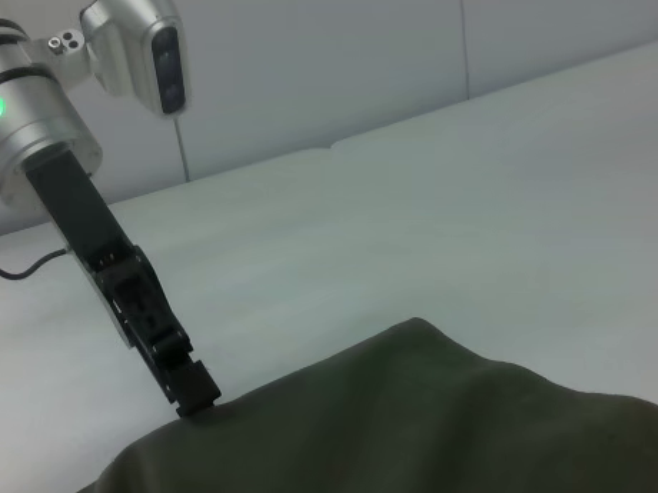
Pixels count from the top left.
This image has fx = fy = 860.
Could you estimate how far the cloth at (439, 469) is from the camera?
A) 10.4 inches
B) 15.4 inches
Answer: B
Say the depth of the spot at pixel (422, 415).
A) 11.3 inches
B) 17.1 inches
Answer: B
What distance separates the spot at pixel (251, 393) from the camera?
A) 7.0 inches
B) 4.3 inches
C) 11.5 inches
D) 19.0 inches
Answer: D
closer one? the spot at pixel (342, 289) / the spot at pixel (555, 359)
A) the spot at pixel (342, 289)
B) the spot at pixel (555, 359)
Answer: B
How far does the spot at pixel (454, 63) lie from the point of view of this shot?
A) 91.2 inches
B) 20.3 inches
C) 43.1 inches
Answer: C
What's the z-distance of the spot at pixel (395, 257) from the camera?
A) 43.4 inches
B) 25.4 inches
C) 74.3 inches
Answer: B
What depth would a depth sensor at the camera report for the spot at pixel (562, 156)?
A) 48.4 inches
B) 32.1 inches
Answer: B
